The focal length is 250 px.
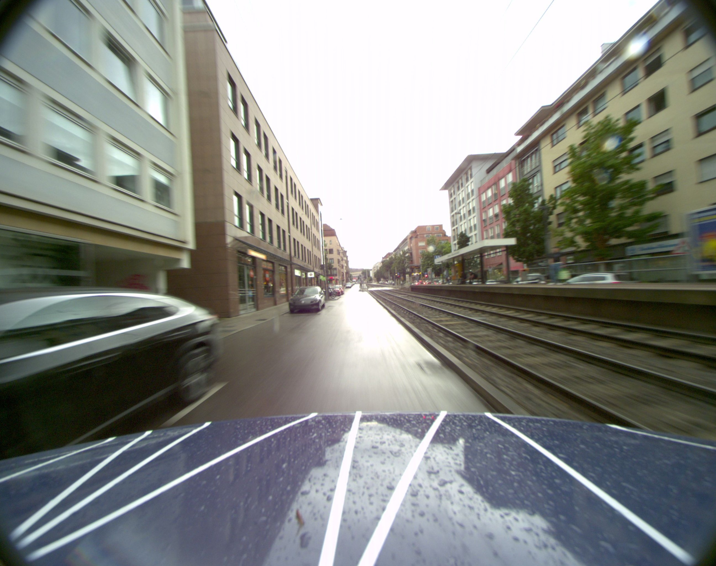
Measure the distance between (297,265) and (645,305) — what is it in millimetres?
21075

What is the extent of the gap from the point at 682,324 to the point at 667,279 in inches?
614

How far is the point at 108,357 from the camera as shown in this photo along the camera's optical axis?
2.36m

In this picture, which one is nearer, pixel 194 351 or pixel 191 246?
pixel 194 351

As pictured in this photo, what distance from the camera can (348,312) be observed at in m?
14.3

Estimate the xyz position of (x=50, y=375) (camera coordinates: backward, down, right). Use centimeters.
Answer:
(-192, 68, -235)

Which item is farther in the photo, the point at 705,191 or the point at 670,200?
the point at 670,200

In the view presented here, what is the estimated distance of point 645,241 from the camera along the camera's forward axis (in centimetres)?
1508

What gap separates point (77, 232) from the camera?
19.2 ft

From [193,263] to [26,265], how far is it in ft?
23.5

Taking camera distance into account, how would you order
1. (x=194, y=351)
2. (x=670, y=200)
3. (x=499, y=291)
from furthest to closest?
(x=670, y=200)
(x=499, y=291)
(x=194, y=351)

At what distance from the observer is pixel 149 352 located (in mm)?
2784

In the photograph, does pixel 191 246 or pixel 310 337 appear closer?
pixel 310 337

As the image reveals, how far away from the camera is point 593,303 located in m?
9.05

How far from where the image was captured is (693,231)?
7358 mm

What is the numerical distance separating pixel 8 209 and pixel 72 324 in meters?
4.94

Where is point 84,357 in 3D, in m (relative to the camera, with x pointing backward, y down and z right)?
(-2.19, 0.62, -2.39)

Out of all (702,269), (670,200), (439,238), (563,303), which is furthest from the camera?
(439,238)

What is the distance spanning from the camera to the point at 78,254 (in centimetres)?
589

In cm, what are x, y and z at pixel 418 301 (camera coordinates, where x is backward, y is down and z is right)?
(-1933, 119, 451)

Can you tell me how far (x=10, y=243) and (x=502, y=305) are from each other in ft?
57.0

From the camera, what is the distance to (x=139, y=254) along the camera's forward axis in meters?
7.50

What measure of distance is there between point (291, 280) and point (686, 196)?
1116 inches
